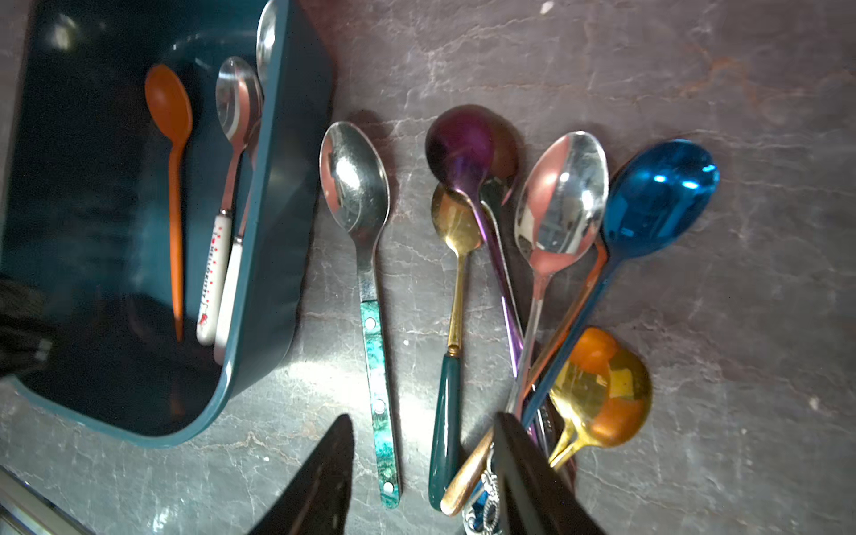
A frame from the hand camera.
Q1. Estimate the sideways and vertical offset of the orange spoon at pixel (167, 101) from the gripper's line of sight. [cm] Tell me briefly.
A1. You'd go 17.7 cm to the left and 8.8 cm up.

Q2. Estimate the sideways and vertical offset of the silver spoon at pixel (355, 184) from the gripper's line of sight. [cm] Tell me briefly.
A2. You'd go 4.1 cm to the left and 4.7 cm up.

Q3. Straight-line distance, gripper fingertips to the teal handle at pixel (447, 420), in cm? Tell me briefly.
A3. About 8.3 cm from the teal handle at pixel (447, 420).

Q4. How much reach is still needed along the approach axis to get level with the silver spoon at pixel (355, 184), in cm? Tell me briefly.
A4. 11.3 cm along the approach axis.

Q5. how far till the fingertips are even with the orange spoon at pixel (167, 101)
[cm] Tell me briefly.
A5. Around 16.6 cm forward.

